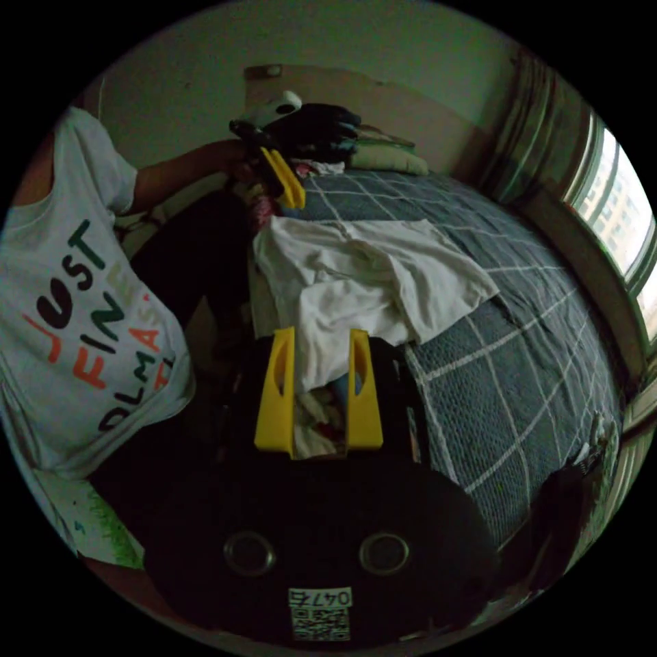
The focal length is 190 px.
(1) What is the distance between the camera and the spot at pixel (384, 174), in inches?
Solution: Estimated at 34.7 in.
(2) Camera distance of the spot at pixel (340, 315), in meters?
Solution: The depth is 0.317 m.
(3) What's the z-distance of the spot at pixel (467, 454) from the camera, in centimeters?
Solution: That's 25.5 cm.
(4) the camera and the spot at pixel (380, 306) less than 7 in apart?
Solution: No.
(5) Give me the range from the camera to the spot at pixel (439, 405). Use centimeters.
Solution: Depth: 29.7 cm.
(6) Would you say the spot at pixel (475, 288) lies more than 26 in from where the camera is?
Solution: No.
